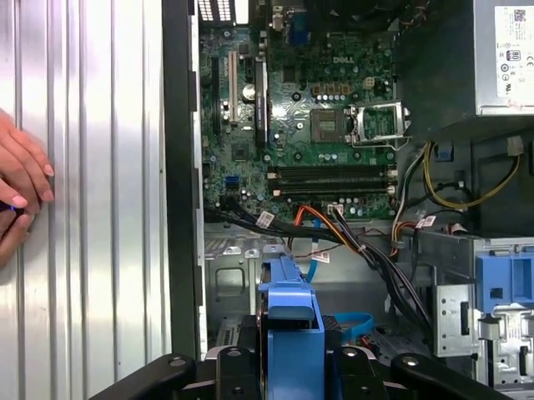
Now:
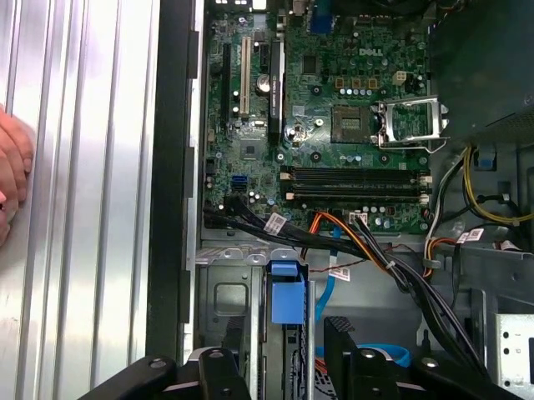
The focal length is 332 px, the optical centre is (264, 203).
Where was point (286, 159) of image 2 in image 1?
[272, 159]
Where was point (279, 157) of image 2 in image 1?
[266, 158]
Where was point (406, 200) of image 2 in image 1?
[376, 191]
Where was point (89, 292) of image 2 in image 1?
[106, 282]
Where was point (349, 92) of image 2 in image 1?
[325, 97]
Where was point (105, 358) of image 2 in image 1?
[125, 338]
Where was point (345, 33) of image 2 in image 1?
[319, 44]
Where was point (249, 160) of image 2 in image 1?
[239, 162]
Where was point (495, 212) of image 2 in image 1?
[451, 197]
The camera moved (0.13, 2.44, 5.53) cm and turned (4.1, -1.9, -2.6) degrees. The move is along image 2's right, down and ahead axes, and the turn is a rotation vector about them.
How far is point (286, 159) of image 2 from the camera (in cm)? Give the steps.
Same point in image 1: (272, 159)
Lens distortion: small
Without the rotation = (272, 159) rotated by (-4.1, 1.9, 2.6) degrees = (284, 184)
Parallax in y = 184 - 159 = 25 px
Pixels from centre = 184 - 203 = -19 px
Depth = (focal length × move down - pixels from centre × move ahead) / parallax = (332 × 2.44 - (-19) × 5.53) / 25 = (810.08 - (-105.07)) / 25 = 915.15 / 25 = 36.6 cm
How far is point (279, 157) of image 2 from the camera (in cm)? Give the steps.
Same point in image 1: (266, 158)
Lens distortion: small
Without the rotation = (266, 158) rotated by (-4.1, 1.9, 2.6) degrees = (278, 182)
Parallax in y = 182 - 157 = 25 px
Pixels from centre = 182 - 203 = -21 px
Depth = (focal length × move down - pixels from centre × move ahead) / parallax = (332 × 2.44 - (-21) × 5.53) / 25 = (810.08 - (-116.13)) / 25 = 926.21 / 25 = 37.0 cm
